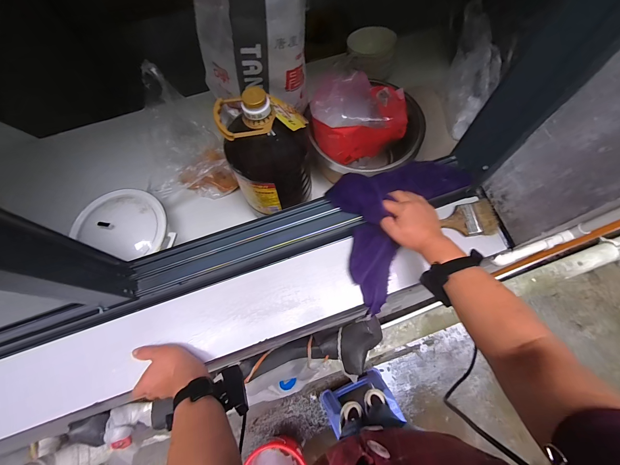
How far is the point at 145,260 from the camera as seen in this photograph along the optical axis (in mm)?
568

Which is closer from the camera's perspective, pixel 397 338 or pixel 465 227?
pixel 465 227

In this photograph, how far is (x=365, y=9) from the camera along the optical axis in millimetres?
1849

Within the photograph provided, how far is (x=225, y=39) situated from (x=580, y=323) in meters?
2.310

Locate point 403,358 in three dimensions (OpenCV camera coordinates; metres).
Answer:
(0.517, 0.698, 1.569)

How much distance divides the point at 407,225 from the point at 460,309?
15.9cm

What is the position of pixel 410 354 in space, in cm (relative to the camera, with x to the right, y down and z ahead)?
(56.3, 68.1, 158.1)

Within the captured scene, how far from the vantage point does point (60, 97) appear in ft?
4.931

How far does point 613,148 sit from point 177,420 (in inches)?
26.41

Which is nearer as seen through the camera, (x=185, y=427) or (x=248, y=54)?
(x=185, y=427)

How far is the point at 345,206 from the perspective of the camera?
1.885 feet

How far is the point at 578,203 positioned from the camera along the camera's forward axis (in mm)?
419

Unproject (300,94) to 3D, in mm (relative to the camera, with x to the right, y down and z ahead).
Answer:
(-21, -311, 638)

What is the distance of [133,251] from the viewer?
654 millimetres

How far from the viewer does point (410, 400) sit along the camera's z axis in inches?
58.96

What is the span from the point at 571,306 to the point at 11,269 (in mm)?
2430

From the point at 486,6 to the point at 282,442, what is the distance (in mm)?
1877

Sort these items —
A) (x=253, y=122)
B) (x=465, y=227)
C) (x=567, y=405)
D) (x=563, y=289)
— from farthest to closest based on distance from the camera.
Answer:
(x=563, y=289)
(x=465, y=227)
(x=253, y=122)
(x=567, y=405)

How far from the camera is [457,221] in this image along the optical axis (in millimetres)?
566

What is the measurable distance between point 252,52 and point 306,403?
154.5 cm

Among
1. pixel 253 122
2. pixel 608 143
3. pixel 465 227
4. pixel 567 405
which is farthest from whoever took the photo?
pixel 465 227

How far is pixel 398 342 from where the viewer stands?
139.9cm

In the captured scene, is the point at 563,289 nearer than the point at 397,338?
No
